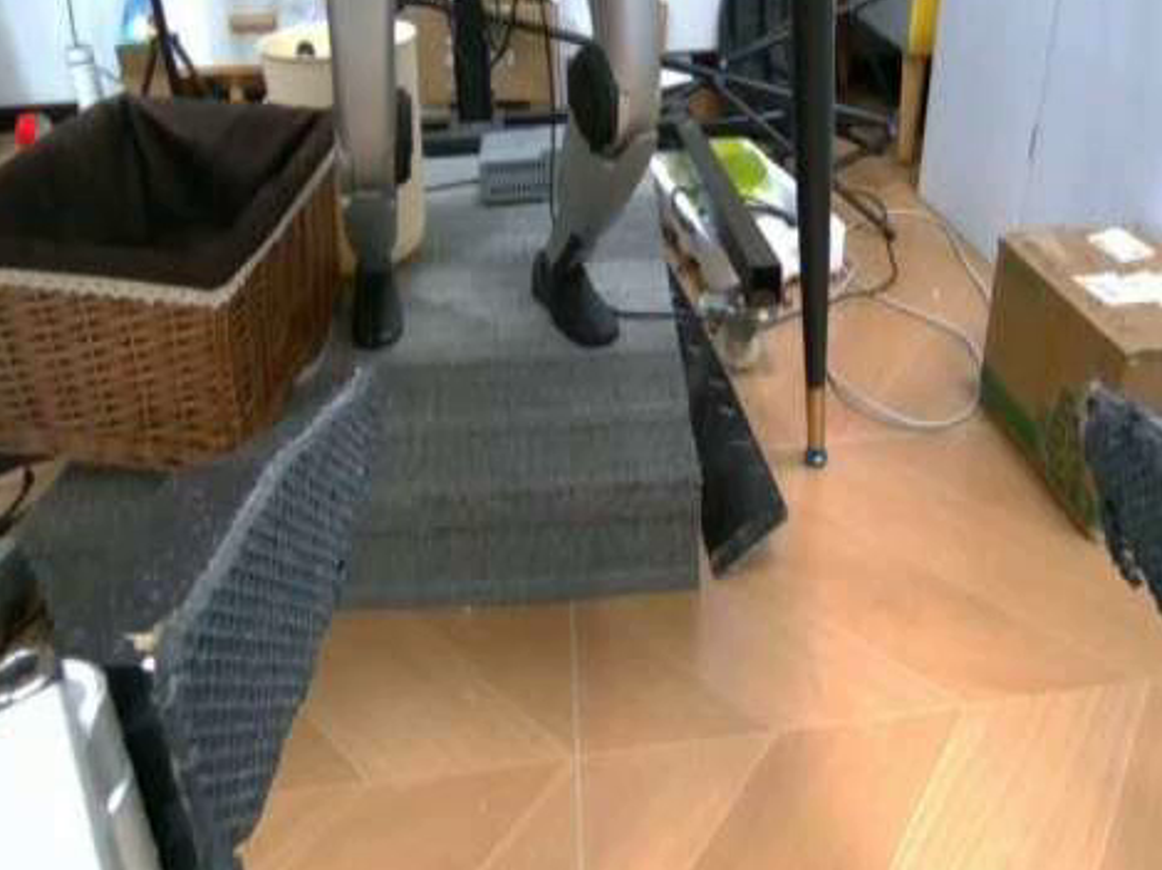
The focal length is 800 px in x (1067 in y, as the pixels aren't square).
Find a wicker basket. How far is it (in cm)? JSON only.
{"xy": [130, 298], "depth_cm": 85.9}
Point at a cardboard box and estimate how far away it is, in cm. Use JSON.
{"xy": [1111, 360], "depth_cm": 95.5}
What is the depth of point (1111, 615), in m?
0.919
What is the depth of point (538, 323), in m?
1.231
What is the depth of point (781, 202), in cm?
177.1
